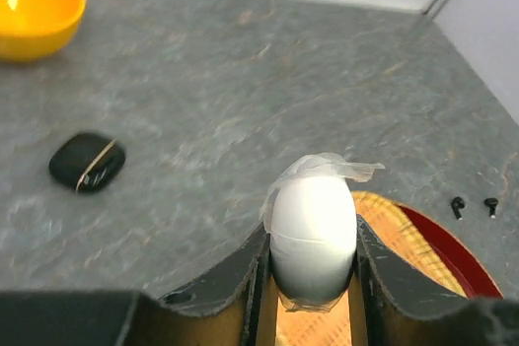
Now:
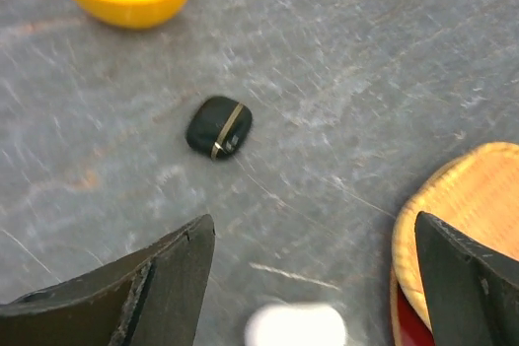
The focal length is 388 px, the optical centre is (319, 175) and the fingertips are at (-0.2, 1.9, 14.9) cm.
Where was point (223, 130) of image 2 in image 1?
[91, 164]
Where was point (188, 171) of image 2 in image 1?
[47, 202]
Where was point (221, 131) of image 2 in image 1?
[89, 165]
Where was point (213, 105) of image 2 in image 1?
[84, 140]
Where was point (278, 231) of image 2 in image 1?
[141, 266]
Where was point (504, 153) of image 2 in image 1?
[365, 201]
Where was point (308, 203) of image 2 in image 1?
[176, 240]
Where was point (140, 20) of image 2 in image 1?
[16, 53]
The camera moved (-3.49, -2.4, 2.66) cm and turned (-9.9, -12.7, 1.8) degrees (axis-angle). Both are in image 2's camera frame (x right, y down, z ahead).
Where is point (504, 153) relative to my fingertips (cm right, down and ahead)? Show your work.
Same point in image 1: (365, 201)
Lens distortion: small
Corrected for the turn = (365, 201) rotated by (9.9, 12.7, -1.8) degrees = (456, 130)
Shift in x = 456 - 504 = -48 px
Pixels from centre = 456 - 319 = 137 px
Depth = (focal length * move right - pixels from centre * move ahead) / shift = (388 * (-3.49) - 137 * 2.66) / (-48) = (-1354.12 - 364.42) / (-48) = -1718.54 / (-48) = 35.8 cm
Right of the camera ~ 17.2 cm
Down from the camera ~ -2.1 cm
From the fingertips = (right, down, depth) - fingertips = (17.2, -2.1, 35.8) - (-0.2, 1.9, 14.9) = (17.4, -4.0, 20.9) cm
Is that point where the fingertips would close? no
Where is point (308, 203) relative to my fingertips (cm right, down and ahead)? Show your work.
Same point in image 1: (176, 240)
Lens distortion: small
Corrected for the turn = (176, 240) rotated by (9.9, 12.7, -1.8) degrees = (270, 173)
Shift in x = 270 - 308 = -38 px
Pixels from centre = 270 - 319 = -49 px
Depth = (focal length * move right - pixels from centre * move ahead) / shift = (388 * (-3.49) - (-49) * 2.66) / (-38) = (-1354.12 - (-130.34)) / (-38) = -1223.78 / (-38) = 32.2 cm
Right of the camera = (x - centre x) * depth / focal length = (308 - 319) * 32.2 / 388 = -0.9 cm
Down from the camera = (y - centre y) * depth / focal length = (203 - 175) * 32.2 / 388 = 2.3 cm
From the fingertips = (right, down, depth) - fingertips = (-0.9, 2.3, 32.2) - (-0.2, 1.9, 14.9) = (-0.7, 0.4, 17.3) cm
Is that point where the fingertips would close? no
